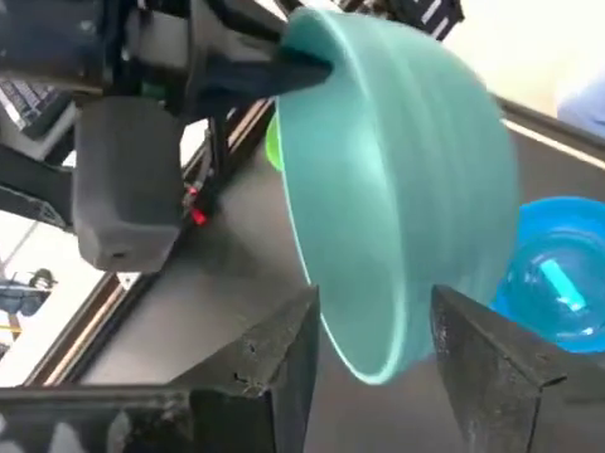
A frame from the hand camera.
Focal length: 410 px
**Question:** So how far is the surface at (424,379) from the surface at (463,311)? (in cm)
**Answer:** 30.0 cm

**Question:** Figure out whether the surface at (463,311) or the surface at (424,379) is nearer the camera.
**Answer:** The surface at (463,311)

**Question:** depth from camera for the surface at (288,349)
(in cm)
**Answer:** 6.9 cm

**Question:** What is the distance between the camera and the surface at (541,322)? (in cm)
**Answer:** 31.3 cm

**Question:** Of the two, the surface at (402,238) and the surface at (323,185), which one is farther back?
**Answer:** The surface at (323,185)

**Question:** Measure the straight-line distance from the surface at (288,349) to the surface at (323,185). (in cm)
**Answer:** 17.6 cm

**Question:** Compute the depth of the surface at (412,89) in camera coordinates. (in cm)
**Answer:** 13.1 cm

